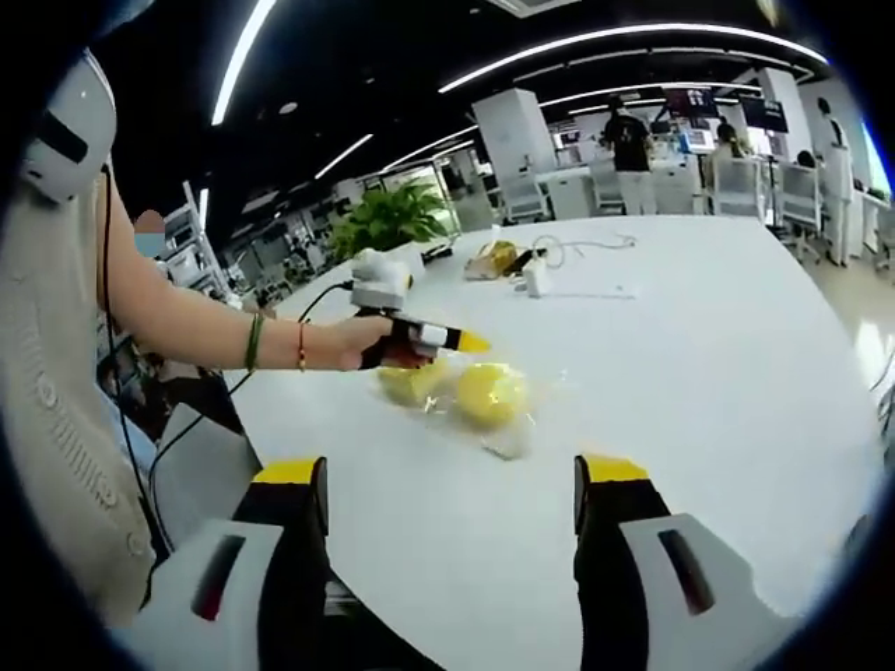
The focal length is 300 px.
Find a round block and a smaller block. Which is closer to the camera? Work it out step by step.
Round block: at (490, 394), depth: about 33.0 cm
Smaller block: at (409, 380), depth: about 40.7 cm
Compare the depths: 33.0 < 40.7
Closer to the camera: round block
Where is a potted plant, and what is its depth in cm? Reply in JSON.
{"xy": [392, 221], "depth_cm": 82.6}
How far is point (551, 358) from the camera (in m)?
0.402
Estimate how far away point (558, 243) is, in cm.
81.0
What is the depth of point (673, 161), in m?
1.986
